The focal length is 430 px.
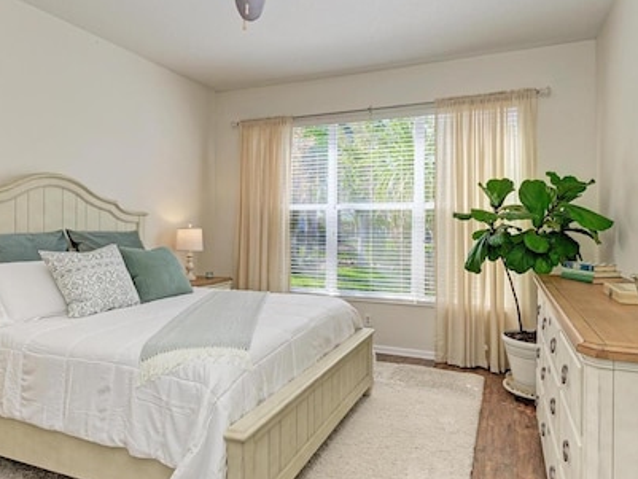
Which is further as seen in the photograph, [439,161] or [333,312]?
[439,161]

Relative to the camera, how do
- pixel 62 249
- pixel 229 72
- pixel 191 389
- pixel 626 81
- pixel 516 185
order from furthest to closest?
pixel 229 72, pixel 516 185, pixel 62 249, pixel 626 81, pixel 191 389

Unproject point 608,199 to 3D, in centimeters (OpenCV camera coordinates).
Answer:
(201, -28, 286)

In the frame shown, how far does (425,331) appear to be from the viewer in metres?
3.91

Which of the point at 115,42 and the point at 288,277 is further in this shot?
the point at 288,277

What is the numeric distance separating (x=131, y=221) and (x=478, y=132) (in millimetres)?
3059

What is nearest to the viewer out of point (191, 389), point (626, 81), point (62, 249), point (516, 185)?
point (191, 389)

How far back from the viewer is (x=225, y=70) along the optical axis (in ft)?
13.6

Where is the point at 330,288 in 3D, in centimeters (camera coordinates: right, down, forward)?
(12, 49, 432)

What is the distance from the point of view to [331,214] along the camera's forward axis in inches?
168

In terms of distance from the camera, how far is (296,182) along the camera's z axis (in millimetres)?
4397

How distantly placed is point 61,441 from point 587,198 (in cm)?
374

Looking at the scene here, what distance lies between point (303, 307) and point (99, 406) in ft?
3.73

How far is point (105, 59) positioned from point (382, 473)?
359 centimetres

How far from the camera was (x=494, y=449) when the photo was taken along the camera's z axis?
7.59ft

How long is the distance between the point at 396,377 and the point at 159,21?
321 centimetres

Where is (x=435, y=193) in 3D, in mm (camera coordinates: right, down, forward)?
(1042, -414, 3754)

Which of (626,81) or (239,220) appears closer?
(626,81)

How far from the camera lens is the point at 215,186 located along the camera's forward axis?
484 cm

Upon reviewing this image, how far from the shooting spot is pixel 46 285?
8.16 ft

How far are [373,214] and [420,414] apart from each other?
6.32 ft

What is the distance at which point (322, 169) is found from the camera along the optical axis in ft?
14.1

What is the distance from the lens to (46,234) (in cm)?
290
